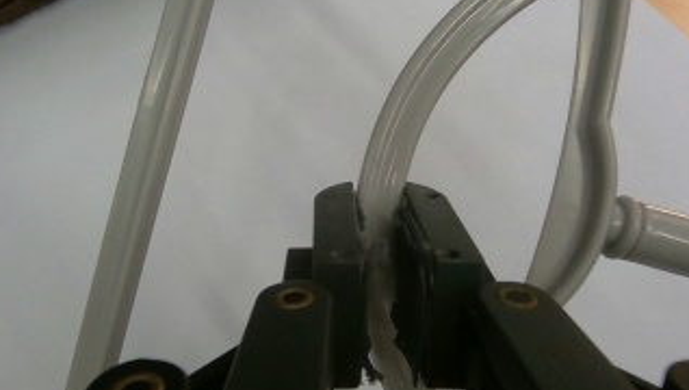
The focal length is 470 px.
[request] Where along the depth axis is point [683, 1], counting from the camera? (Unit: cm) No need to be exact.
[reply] Roughly 32 centimetres
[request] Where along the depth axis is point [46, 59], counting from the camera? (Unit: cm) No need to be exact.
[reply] Roughly 25 centimetres
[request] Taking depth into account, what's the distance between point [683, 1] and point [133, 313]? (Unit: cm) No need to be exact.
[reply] Roughly 39 centimetres
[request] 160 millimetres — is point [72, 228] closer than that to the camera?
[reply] No
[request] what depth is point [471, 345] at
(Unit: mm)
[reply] Roughly 73 millimetres
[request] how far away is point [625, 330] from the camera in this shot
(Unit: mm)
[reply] Roughly 225 millimetres
